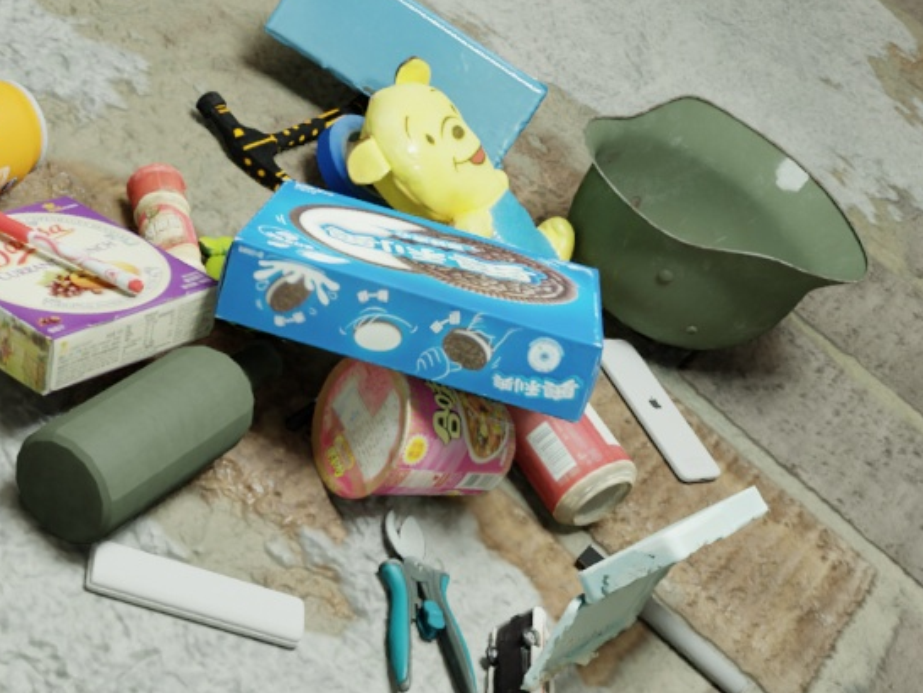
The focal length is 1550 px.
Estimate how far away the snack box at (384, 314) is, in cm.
102.2
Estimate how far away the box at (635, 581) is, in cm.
94.4
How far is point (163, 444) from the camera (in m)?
0.897
